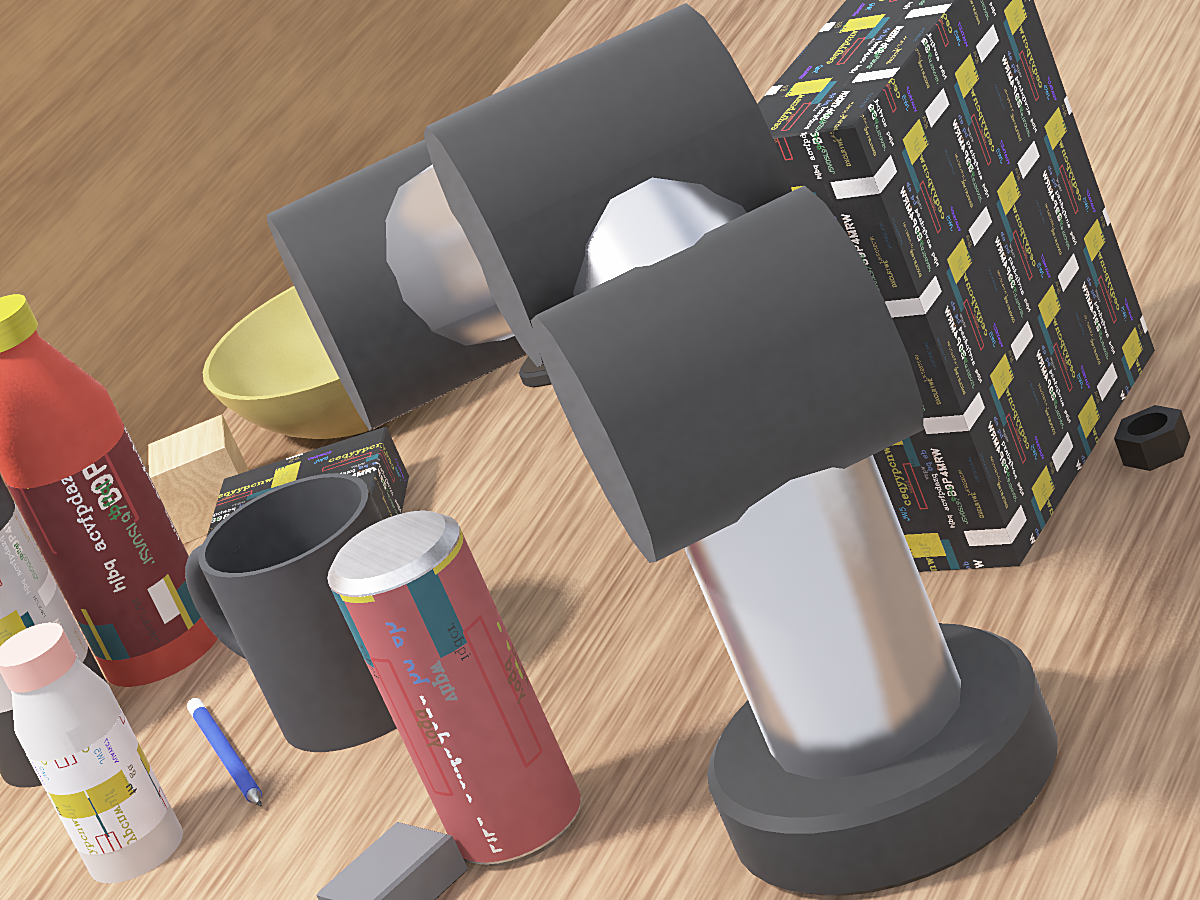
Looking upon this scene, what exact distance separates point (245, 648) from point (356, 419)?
26.7cm

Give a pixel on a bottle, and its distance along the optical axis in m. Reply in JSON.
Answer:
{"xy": [87, 757], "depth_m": 1.447}

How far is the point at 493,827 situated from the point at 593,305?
245 mm

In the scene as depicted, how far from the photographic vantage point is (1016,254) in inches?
56.67

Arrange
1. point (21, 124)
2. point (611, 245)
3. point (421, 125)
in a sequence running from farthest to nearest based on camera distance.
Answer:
point (421, 125) → point (21, 124) → point (611, 245)

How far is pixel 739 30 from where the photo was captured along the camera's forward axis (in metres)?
2.068

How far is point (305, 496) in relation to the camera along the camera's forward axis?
1529mm

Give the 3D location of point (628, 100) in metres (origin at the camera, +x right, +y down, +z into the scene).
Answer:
(0.010, -0.121, 1.246)

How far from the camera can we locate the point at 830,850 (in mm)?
1257

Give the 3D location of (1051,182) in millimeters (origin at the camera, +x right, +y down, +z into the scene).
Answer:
(184, -109, 1469)

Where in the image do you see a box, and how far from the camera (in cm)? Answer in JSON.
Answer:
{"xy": [969, 256], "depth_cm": 140.7}

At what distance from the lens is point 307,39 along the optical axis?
2455mm

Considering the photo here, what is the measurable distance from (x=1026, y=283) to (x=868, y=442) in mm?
245

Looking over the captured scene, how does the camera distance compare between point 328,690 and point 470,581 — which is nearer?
point 470,581

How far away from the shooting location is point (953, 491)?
4.651ft

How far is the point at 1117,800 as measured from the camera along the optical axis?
49.60 inches

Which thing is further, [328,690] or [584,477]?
[584,477]

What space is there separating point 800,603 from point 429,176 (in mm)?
240

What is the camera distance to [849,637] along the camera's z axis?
1245 millimetres
